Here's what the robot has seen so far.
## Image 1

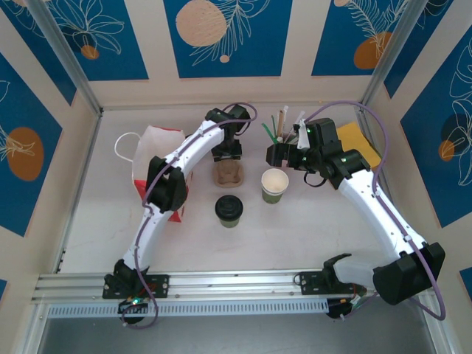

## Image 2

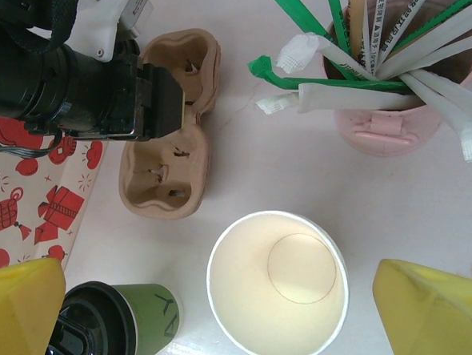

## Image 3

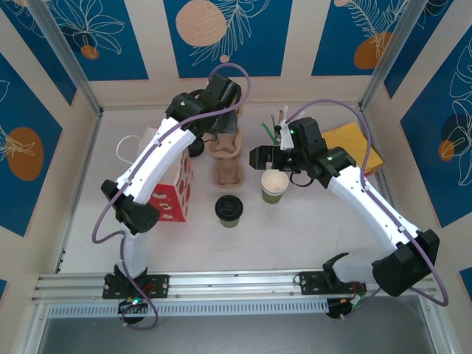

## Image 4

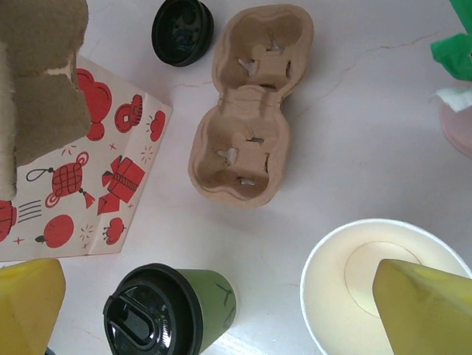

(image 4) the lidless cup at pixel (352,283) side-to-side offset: 11.4 cm right
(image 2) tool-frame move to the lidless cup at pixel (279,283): 5.7 cm right, 15.6 cm down and 13.9 cm forward
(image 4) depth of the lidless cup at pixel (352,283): 26.5 cm
